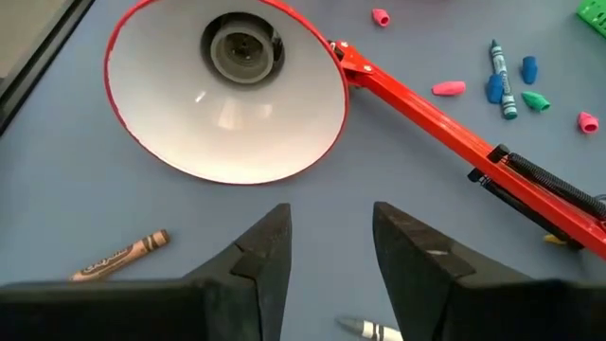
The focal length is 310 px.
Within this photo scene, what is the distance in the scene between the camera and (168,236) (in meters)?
0.192

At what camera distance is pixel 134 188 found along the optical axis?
203 mm

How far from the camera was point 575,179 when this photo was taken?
244mm

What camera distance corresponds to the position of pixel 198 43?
0.189 m

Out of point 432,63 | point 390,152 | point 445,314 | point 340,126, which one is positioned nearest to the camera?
point 445,314

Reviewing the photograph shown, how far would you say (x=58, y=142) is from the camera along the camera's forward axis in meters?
0.211

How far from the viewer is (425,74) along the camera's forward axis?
0.274m

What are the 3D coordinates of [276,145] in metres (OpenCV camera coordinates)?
(-0.016, -0.016, 0.210)

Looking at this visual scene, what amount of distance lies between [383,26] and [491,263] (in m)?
0.275

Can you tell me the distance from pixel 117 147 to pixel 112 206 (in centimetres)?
4.3

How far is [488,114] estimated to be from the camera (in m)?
0.263

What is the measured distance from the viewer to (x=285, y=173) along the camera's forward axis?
0.207 metres

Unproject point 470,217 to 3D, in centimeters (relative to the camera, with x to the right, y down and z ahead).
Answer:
(12.2, 3.5, 22.0)

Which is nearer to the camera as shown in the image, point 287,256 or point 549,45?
point 287,256

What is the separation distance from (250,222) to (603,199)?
0.269m

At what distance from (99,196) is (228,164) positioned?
0.085m

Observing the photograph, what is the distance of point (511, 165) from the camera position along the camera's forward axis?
19.9 centimetres

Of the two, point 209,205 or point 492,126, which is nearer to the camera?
point 209,205

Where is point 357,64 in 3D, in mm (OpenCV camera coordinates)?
(43, -78, 231)

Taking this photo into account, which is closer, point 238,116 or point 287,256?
point 287,256

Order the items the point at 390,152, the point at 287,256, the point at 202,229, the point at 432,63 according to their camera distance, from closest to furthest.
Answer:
the point at 287,256, the point at 202,229, the point at 390,152, the point at 432,63

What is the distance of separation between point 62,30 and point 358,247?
0.290m

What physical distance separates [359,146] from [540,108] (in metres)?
0.167
